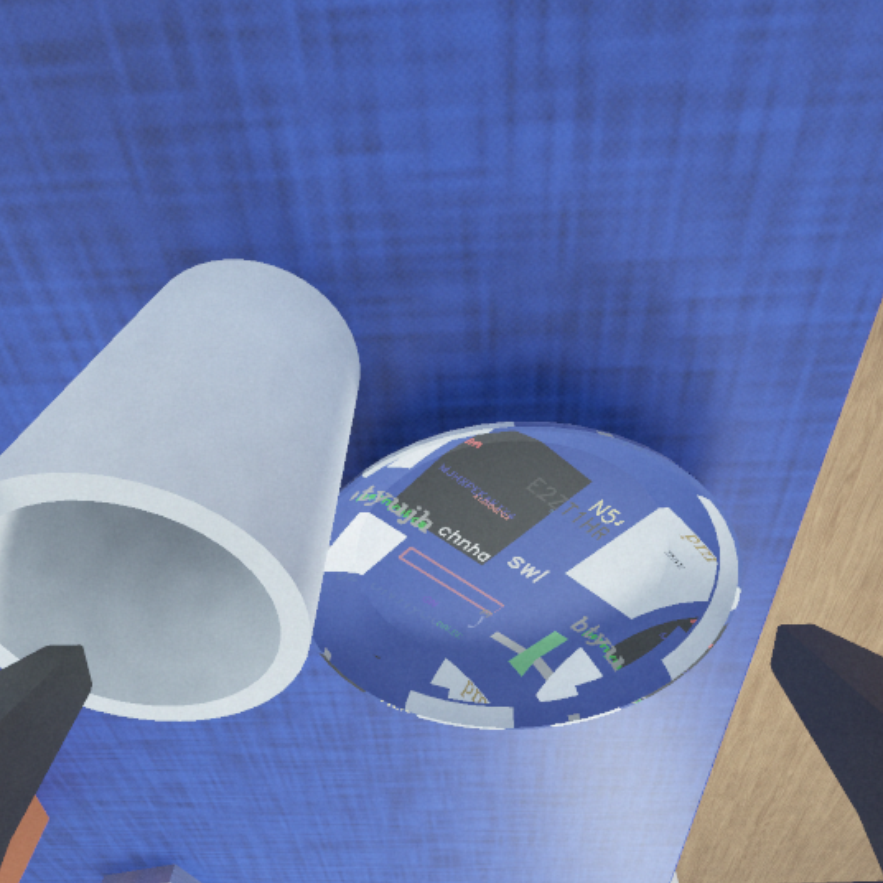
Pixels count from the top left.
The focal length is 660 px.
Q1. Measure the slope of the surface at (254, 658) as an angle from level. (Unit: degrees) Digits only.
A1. 89

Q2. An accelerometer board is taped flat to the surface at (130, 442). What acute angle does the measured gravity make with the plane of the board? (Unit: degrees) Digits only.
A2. 1

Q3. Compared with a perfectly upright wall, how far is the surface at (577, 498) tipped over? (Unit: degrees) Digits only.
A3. 90

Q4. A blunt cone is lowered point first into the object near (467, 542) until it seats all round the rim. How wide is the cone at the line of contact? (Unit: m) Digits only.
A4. 0.128

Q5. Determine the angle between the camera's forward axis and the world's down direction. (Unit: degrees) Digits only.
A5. 35

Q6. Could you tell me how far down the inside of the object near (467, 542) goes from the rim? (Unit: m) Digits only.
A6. 0.017

